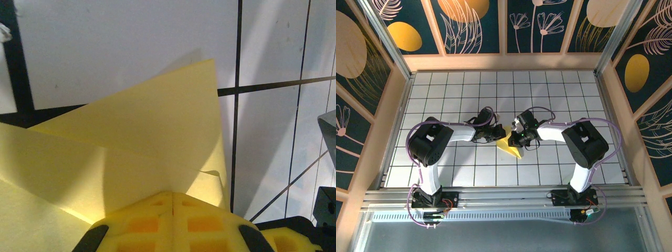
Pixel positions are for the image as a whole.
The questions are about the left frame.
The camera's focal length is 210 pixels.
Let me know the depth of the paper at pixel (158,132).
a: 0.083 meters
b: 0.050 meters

a

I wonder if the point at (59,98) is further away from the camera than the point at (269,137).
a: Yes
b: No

b

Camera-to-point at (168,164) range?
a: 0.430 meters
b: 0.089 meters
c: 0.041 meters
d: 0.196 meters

b

